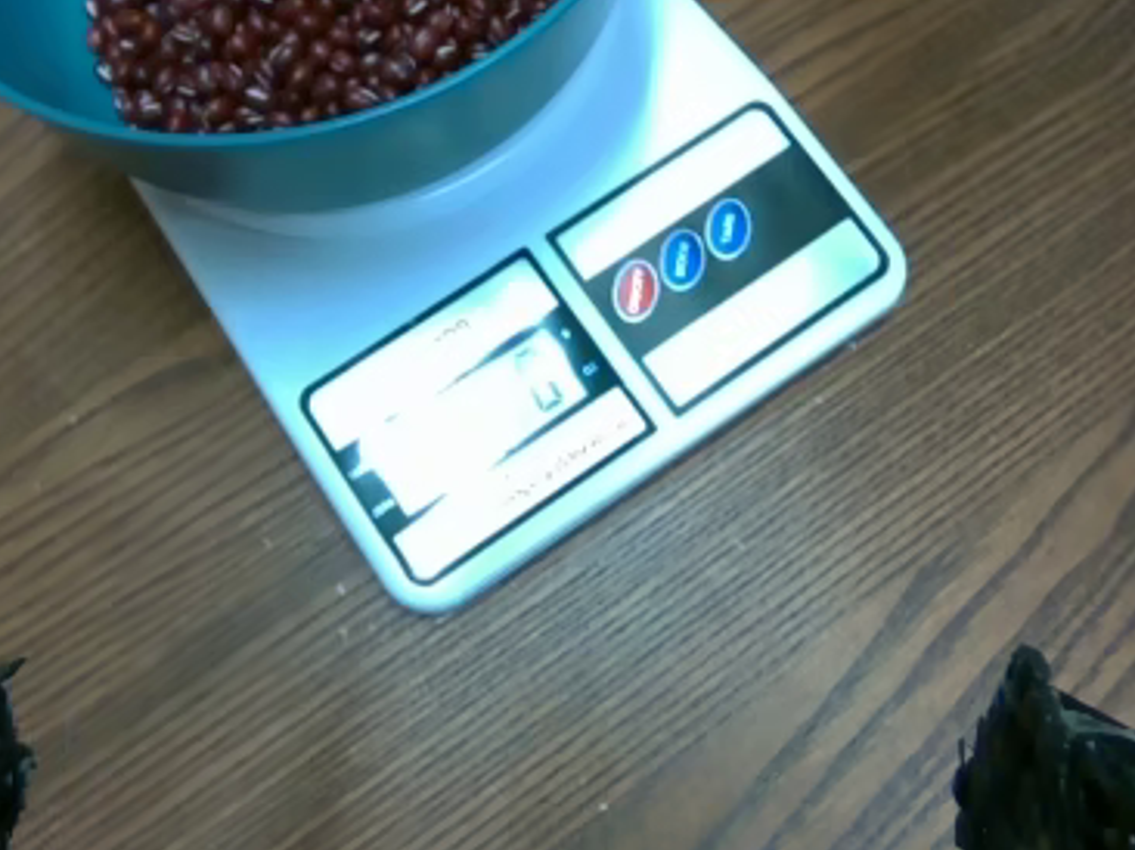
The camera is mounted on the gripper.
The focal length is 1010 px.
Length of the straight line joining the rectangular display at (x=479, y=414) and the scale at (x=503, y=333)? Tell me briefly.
2.1 centimeters
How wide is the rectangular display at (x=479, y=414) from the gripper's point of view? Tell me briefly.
6.7 centimeters, roughly.
